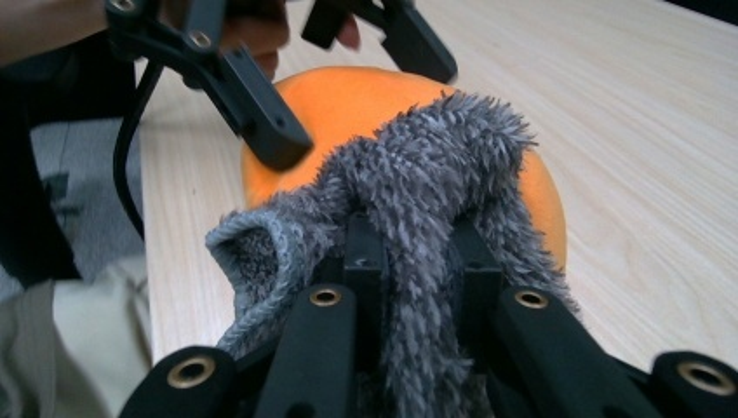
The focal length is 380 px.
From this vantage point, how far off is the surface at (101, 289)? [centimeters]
30.3 cm.
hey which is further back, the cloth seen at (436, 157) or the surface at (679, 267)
The surface at (679, 267).
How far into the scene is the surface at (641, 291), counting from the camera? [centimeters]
19.1 cm.
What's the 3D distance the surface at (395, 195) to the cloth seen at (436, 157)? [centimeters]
1.3 cm.
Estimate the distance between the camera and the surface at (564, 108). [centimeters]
30.6 cm.
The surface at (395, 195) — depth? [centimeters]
8.1 cm.
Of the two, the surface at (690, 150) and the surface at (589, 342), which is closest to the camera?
The surface at (589, 342).
